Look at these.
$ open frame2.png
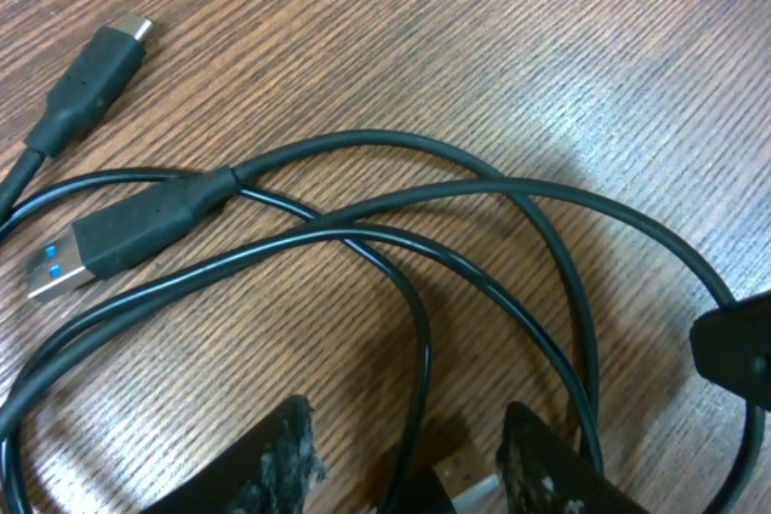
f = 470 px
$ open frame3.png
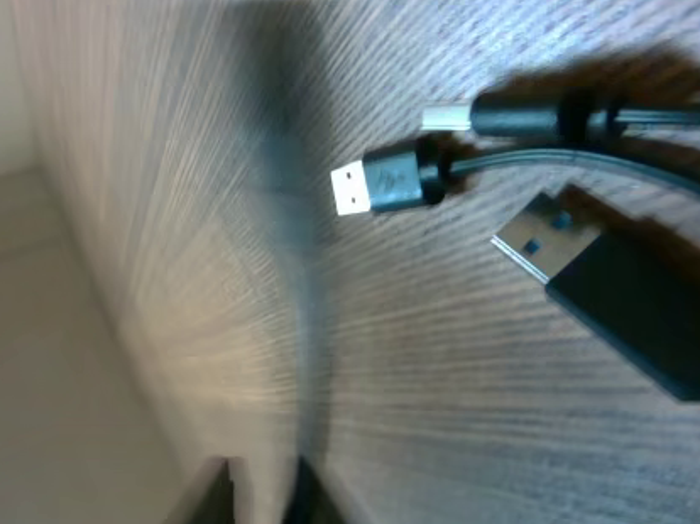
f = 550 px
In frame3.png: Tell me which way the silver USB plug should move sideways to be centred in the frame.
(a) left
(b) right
(a)
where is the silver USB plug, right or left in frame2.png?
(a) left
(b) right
(a)
